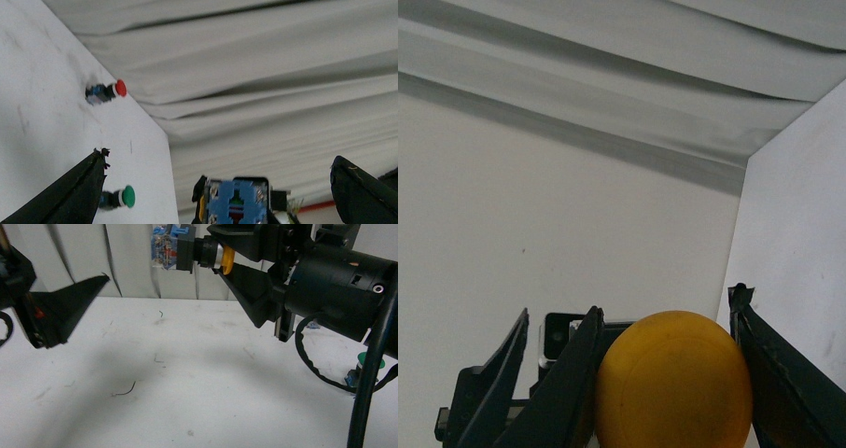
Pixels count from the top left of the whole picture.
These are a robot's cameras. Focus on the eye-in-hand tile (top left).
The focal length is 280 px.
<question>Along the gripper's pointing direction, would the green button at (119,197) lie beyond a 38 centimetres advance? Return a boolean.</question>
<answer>False</answer>
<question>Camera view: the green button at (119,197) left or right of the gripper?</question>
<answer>With the gripper as reference, the green button at (119,197) sits to the left.</answer>
